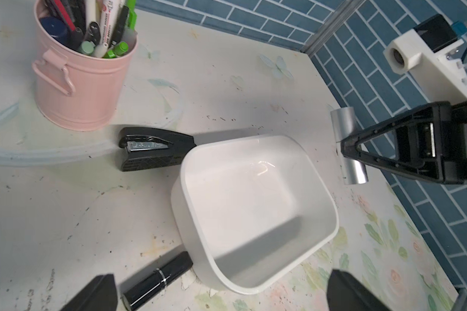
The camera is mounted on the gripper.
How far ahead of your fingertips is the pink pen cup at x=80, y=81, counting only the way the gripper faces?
Around 0.187 meters
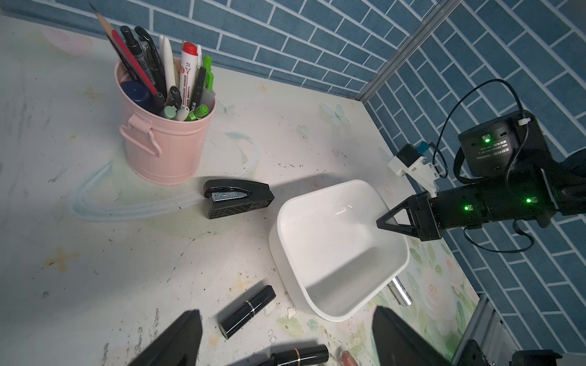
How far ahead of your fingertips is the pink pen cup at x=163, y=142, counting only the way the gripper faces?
Around 0.158 meters
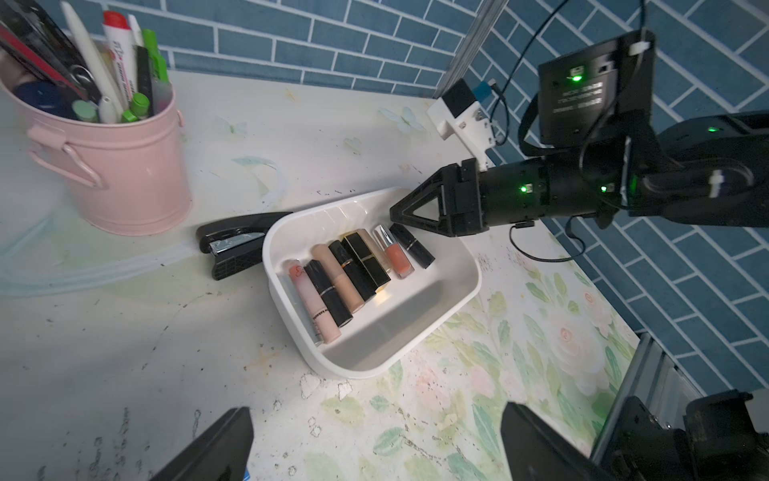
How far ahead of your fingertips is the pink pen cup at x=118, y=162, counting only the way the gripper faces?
Around 0.144 meters
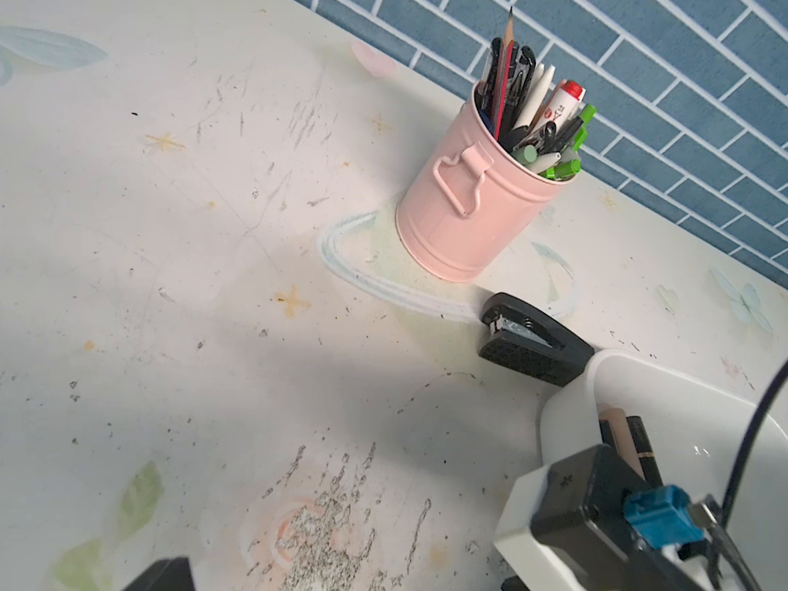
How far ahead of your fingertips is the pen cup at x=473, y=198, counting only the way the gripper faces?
Around 0.251 meters
